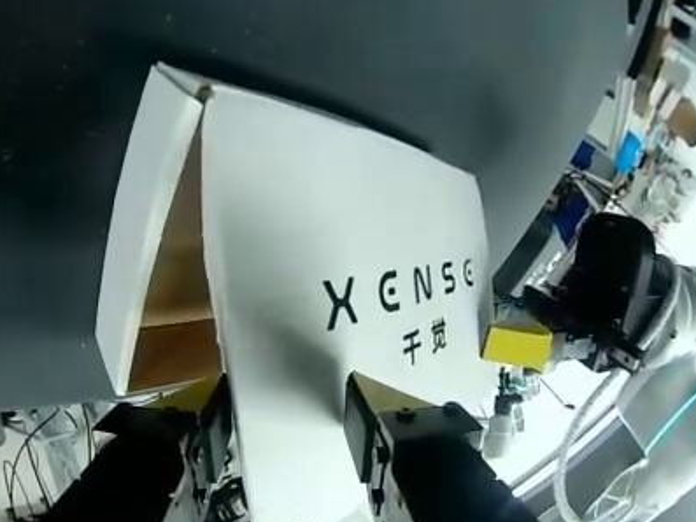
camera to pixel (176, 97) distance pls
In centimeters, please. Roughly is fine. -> 9 cm
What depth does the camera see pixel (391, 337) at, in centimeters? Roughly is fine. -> 14 cm
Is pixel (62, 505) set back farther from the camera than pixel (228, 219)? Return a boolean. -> false
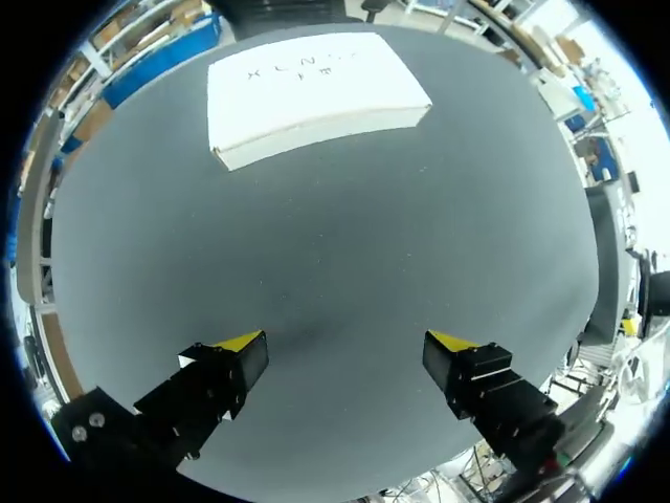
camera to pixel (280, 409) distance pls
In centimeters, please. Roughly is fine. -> 17 cm
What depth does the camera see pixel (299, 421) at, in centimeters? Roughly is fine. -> 17 cm
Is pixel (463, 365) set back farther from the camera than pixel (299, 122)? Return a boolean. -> false
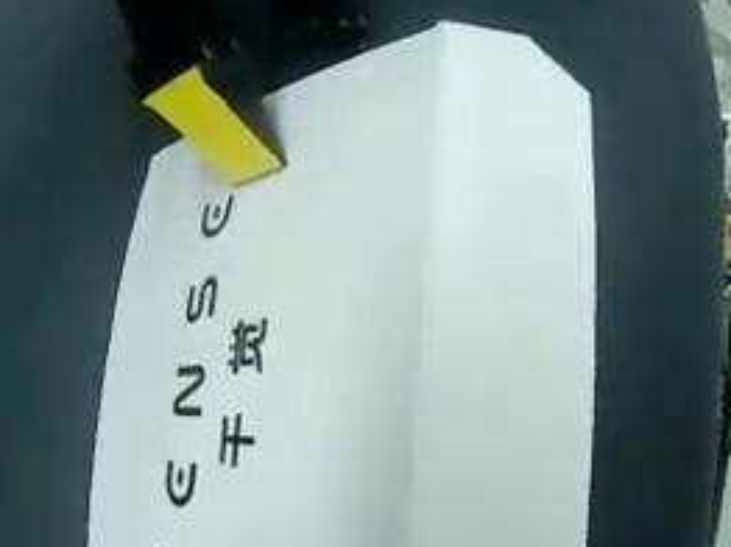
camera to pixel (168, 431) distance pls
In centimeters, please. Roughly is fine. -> 16 cm
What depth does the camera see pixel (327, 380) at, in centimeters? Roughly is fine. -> 13 cm
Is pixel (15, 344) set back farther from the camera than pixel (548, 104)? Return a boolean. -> true
